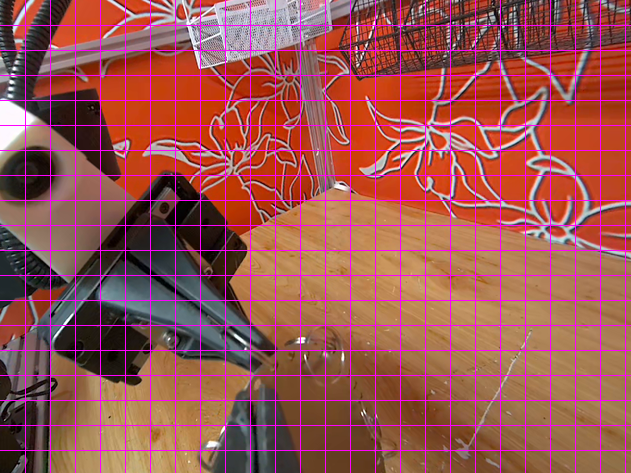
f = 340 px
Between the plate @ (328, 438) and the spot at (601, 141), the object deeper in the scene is the spot at (601, 141).
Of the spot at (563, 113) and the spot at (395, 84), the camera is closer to the spot at (563, 113).
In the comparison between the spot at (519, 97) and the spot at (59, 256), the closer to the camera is the spot at (59, 256).
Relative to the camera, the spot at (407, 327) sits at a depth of 47 cm.
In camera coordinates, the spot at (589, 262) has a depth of 53 cm.
